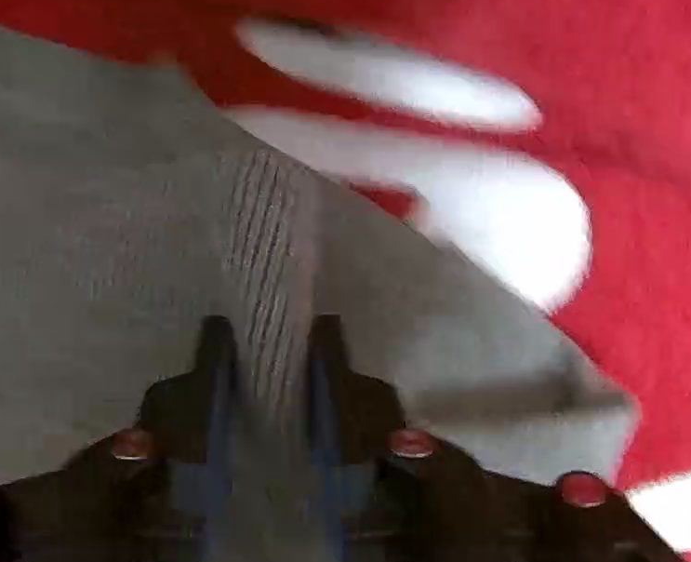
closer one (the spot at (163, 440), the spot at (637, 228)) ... the spot at (163, 440)
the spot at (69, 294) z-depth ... 14 centimeters
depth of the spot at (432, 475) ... 8 centimeters
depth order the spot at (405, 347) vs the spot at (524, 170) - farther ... the spot at (524, 170)
